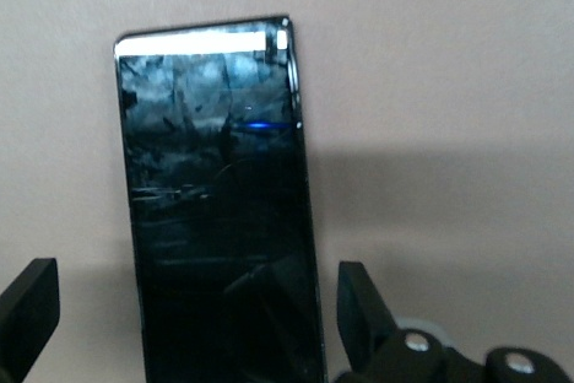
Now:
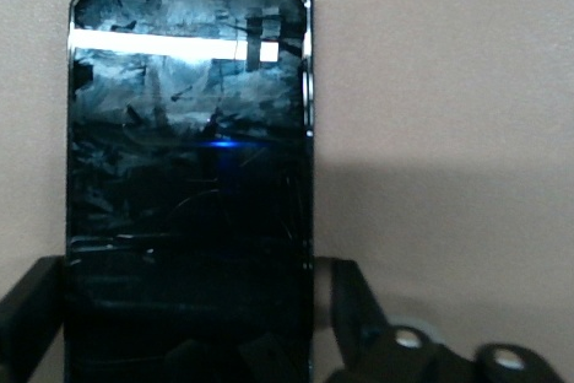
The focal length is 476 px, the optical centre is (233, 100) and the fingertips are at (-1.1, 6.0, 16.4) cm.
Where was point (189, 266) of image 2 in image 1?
[222, 231]
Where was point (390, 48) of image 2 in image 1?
[366, 52]
